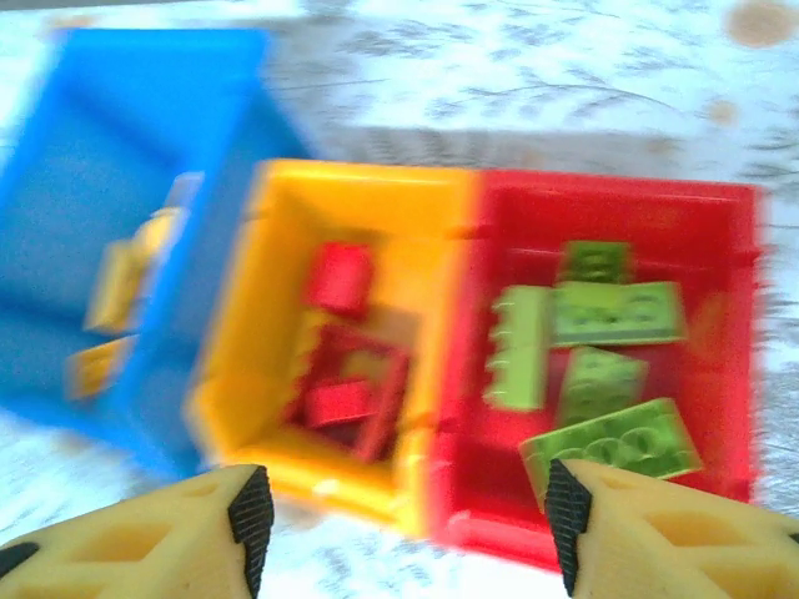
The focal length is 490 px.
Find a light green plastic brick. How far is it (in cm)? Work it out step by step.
Position in the image: (603, 381)
Opposite edges: (563, 382), (634, 400)
Size in the image = sqrt((634 - 563)^2 + (400 - 382)^2) = 73 px
Physical size ≈ 3.5 cm
Depth = focal length * physical size / size in the image = 490 * 3.5 / 73 = 23.5 cm
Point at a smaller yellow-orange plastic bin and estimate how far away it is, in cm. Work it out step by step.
Position in the image: (412, 212)
Opposite edges: (302, 499), (356, 165)
Size in the image = sqrt((356 - 302)^2 + (499 - 165)^2) = 338 px
Physical size ≈ 17.8 cm
Depth = focal length * physical size / size in the image = 490 * 17.8 / 338 = 25.8 cm
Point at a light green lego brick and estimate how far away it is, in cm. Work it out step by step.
Position in the image: (651, 317)
Opposite edges: (554, 317), (682, 311)
Size in the image = sqrt((682 - 554)^2 + (317 - 311)^2) = 128 px
Physical size ≈ 6.7 cm
Depth = focal length * physical size / size in the image = 490 * 6.7 / 128 = 25.6 cm
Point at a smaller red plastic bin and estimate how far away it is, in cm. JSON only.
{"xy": [689, 231], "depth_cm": 23.0}
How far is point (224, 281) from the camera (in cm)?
25.5
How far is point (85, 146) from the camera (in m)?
0.315
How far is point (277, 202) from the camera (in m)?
0.267
